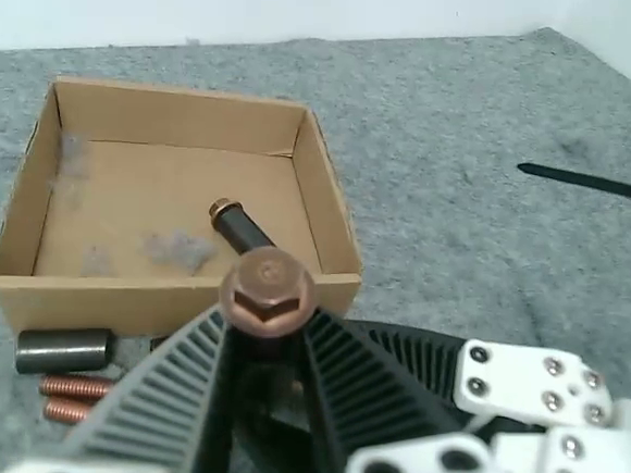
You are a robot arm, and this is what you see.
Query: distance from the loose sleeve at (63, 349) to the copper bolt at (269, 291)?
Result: Roughly 14.7 cm.
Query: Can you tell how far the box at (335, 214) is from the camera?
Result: The depth is 28.7 cm.
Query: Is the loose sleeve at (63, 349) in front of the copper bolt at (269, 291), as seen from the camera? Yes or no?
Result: No
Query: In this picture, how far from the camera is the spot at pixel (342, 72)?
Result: About 52.1 cm from the camera.
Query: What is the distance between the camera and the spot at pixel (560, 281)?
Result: It's 35.7 cm away.
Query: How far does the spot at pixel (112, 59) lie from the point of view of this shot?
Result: Maybe 44.4 cm.
